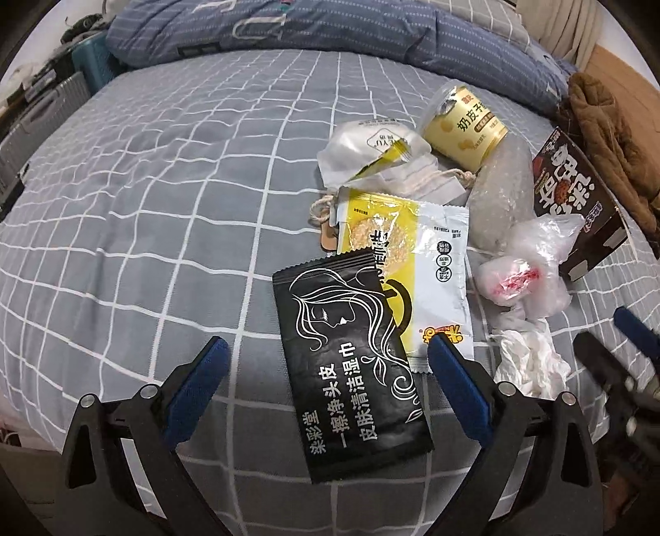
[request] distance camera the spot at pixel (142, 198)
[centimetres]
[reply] ~16.1 cm
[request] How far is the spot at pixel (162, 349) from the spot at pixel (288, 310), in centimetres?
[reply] ~7.4 cm
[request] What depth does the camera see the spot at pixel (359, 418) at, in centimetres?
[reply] ~10.4 cm
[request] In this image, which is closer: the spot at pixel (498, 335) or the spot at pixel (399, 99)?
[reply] the spot at pixel (498, 335)
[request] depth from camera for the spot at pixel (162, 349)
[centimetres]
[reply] ~11.0 cm
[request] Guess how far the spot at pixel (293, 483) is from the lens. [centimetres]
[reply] ~8.8 cm
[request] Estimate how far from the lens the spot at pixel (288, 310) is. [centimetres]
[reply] ~13.2 cm
